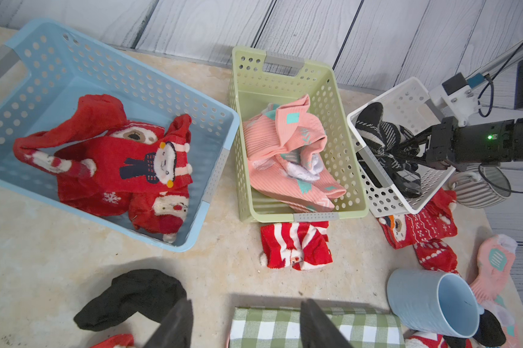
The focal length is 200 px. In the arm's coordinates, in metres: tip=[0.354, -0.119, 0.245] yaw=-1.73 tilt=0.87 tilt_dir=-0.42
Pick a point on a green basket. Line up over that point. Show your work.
Green basket: at (336, 130)
Spot straight below the gripper: (196, 282)
Offset right in the image: about 0.240 m
Offset up in the image: about 0.251 m
Image right, in the arm's axes = (cos(yaw), sin(yaw)) = (cos(-1.73), sin(-1.73)) = (-0.159, -0.987)
Image up, in the arm's axes = (-sin(yaw), cos(yaw)) = (0.987, -0.159)
Move = offset right * image right + offset up * image up = 0.240 * (-0.159, -0.987) + 0.251 * (0.987, -0.159) = (0.210, -0.277) m
Target = tip + move = (0.354, -0.119) + (0.210, -0.277) = (0.564, -0.396) m
Distance to move = sqrt(0.210^2 + (-0.277)^2) = 0.348 m
Already lined up (within 0.02 m)? 0.348 >= 0.02, so no
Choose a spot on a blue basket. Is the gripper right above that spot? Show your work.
Blue basket: at (144, 77)
Spot straight below the gripper: (196, 282)
Offset right in the image: about -0.102 m
Offset up in the image: about 0.270 m
Image right, in the arm's axes = (cos(yaw), sin(yaw)) = (cos(-1.73), sin(-1.73)) = (-0.159, -0.987)
Image up, in the arm's axes = (-sin(yaw), cos(yaw)) = (0.987, -0.159)
Move = offset right * image right + offset up * image up = -0.102 * (-0.159, -0.987) + 0.270 * (0.987, -0.159) = (0.283, 0.058) m
Target = tip + move = (0.354, -0.119) + (0.283, 0.058) = (0.637, -0.061) m
Distance to move = sqrt(0.283^2 + 0.058^2) = 0.289 m
Lined up (within 0.02 m)? 0.289 >= 0.02, so no
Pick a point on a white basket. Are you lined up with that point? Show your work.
White basket: at (395, 199)
Spot straight below the gripper: (196, 282)
Offset right in the image: about 0.342 m
Offset up in the image: about 0.129 m
Image right, in the arm's axes = (cos(yaw), sin(yaw)) = (cos(-1.73), sin(-1.73)) = (-0.159, -0.987)
Image up, in the arm's axes = (-sin(yaw), cos(yaw)) = (0.987, -0.159)
Move = offset right * image right + offset up * image up = 0.342 * (-0.159, -0.987) + 0.129 * (0.987, -0.159) = (0.073, -0.358) m
Target = tip + move = (0.354, -0.119) + (0.073, -0.358) = (0.427, -0.477) m
Distance to move = sqrt(0.073^2 + (-0.358)^2) = 0.365 m
Lined up (within 0.02 m)? 0.365 >= 0.02, so no
